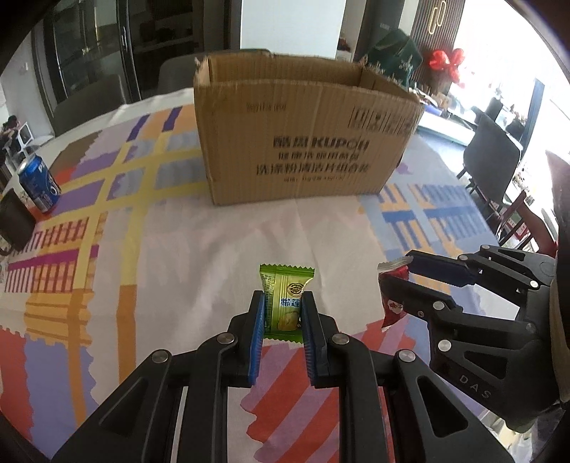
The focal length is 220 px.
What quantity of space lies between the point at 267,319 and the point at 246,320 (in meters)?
0.023

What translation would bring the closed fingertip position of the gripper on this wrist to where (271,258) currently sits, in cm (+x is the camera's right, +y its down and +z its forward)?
(-1.1, -1.8, 9.2)

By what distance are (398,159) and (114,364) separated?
0.390m

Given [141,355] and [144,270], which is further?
[144,270]

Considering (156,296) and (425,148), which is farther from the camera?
(425,148)

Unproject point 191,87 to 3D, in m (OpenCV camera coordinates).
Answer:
(-0.273, -0.464, 0.495)

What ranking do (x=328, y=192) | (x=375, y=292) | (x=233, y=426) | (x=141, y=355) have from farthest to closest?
(x=328, y=192), (x=375, y=292), (x=141, y=355), (x=233, y=426)

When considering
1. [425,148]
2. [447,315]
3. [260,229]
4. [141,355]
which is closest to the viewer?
[447,315]

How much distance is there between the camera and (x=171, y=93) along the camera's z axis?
0.490 m

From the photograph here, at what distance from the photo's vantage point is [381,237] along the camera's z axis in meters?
0.251

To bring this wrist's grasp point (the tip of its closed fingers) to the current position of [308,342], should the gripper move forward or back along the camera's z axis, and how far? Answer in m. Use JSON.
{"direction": "back", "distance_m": 0.042}

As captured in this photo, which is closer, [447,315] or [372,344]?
[447,315]

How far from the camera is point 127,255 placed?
0.678ft

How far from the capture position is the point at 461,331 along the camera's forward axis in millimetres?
76

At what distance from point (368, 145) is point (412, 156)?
0.822 ft

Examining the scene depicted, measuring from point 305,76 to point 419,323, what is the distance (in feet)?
1.140

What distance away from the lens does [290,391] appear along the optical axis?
15.6cm

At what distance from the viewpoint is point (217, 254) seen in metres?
0.220

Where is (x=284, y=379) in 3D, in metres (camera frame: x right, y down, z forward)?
(0.002, 0.118, 0.162)

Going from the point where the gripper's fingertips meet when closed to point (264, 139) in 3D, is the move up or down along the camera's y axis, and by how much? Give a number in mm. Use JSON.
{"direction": "up", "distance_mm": 127}

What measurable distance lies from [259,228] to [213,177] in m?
0.075

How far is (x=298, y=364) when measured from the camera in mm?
170

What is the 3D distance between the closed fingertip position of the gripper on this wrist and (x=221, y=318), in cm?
8.5

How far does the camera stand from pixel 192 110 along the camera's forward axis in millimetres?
400

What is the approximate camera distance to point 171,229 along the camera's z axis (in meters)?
0.231

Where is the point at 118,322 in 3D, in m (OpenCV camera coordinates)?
(-0.167, 0.082, 0.167)

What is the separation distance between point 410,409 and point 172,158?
0.380 metres
